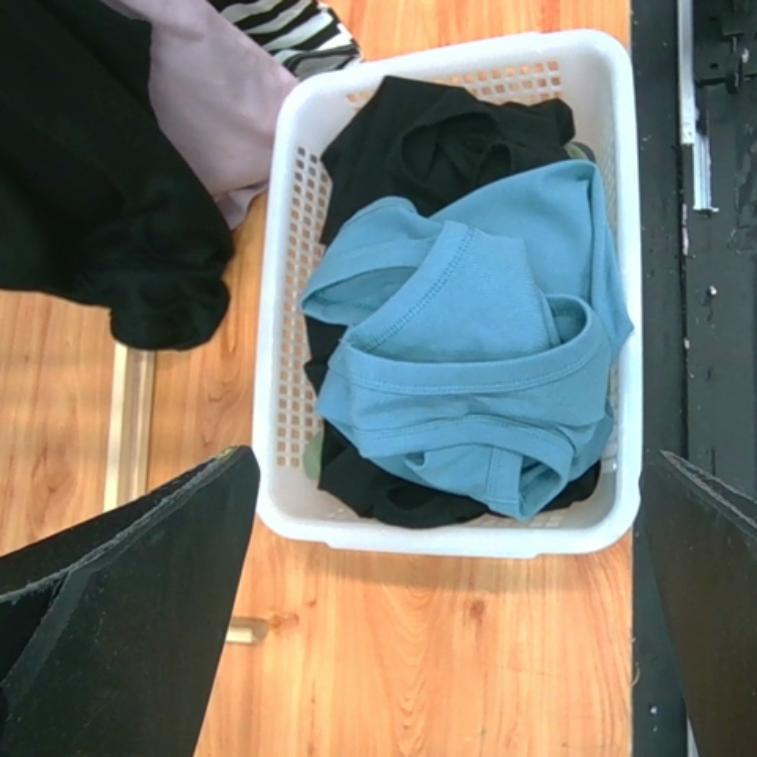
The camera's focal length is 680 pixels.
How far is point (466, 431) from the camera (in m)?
0.40
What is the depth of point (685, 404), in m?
0.51
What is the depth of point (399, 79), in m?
0.49
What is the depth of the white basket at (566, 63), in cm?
47.2
